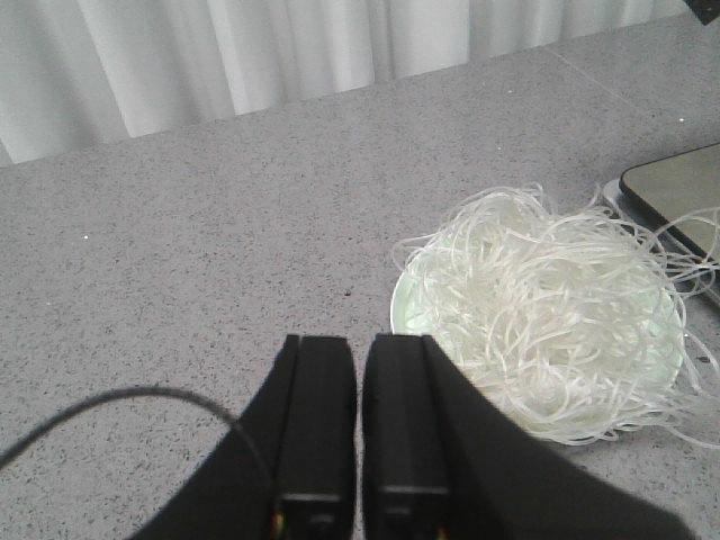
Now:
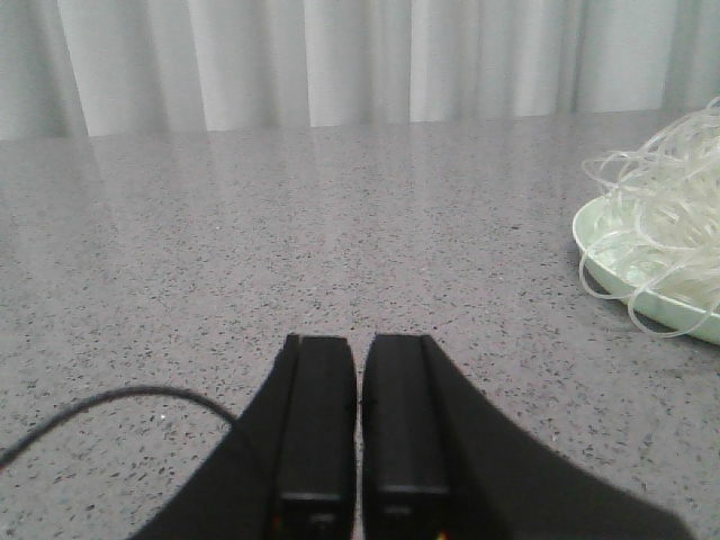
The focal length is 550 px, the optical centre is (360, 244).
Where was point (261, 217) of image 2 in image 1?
[108, 323]
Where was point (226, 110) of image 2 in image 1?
[28, 136]
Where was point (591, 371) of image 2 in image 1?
hidden
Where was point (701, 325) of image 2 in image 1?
hidden
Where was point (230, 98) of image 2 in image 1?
[27, 122]
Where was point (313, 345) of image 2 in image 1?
on the gripper
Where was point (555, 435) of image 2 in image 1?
out of view
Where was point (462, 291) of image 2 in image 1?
hidden
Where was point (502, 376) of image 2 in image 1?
hidden
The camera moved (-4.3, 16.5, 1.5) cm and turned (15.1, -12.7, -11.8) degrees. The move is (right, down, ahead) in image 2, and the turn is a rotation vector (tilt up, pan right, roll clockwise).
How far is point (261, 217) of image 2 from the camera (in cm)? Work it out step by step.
Match in image 1: (108, 323)
Lens distortion: small
Corrected for the turn = (108, 323) rotated by (-15.1, 12.7, 11.8) degrees = (208, 425)
Parallax in y = 425 - 217 = 208 px
Pixels from centre = 425 - 244 = 181 px
Depth = (focal length * move down - pixels from centre * move ahead) / parallax = (550 * 16.5 - 181 * 1.5) / 208 = (9075 - 271.5) / 208 = 8803.5 / 208 = 42.3 cm
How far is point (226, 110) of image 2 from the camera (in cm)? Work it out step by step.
Match in image 1: (28, 136)
Lens distortion: small
Corrected for the turn = (28, 136) rotated by (-15.1, 12.7, 11.8) degrees = (194, 239)
Parallax in y = 239 - 110 = 129 px
Pixels from centre = 239 - 244 = -5 px
Depth = (focal length * move down - pixels from centre * move ahead) / parallax = (550 * 16.5 - (-5) * 1.5) / 129 = (9075 - (-7.5)) / 129 = 9082.5 / 129 = 70.4 cm
